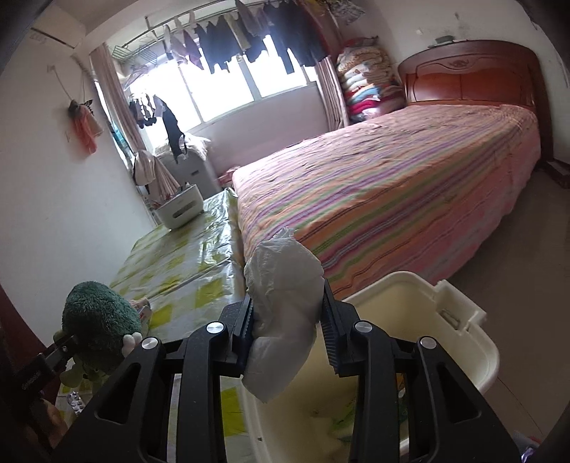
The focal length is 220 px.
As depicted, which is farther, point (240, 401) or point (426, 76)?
point (426, 76)

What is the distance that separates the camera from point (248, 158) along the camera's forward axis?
8.774ft

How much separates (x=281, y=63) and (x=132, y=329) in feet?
10.340

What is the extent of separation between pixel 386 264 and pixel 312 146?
969 millimetres

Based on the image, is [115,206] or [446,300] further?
[115,206]

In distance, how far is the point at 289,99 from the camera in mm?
2513

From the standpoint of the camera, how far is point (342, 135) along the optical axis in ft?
4.066

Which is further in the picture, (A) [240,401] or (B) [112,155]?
(B) [112,155]

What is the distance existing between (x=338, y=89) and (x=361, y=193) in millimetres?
2601

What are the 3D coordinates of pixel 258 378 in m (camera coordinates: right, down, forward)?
(-0.012, 0.061, 0.077)

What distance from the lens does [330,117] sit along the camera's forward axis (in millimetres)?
2624

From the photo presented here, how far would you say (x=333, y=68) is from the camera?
218.0 centimetres

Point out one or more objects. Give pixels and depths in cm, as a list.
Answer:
- cream plastic bin (459, 320): 14.8 cm
- crumpled white tissue (281, 313): 9.5 cm

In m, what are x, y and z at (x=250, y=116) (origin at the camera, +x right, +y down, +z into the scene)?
(-0.461, -1.489, 2.479)

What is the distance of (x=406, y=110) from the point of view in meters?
1.569

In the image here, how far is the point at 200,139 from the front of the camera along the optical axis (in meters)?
2.179

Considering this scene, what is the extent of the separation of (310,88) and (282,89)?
38.6 cm

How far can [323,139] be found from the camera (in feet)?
4.219
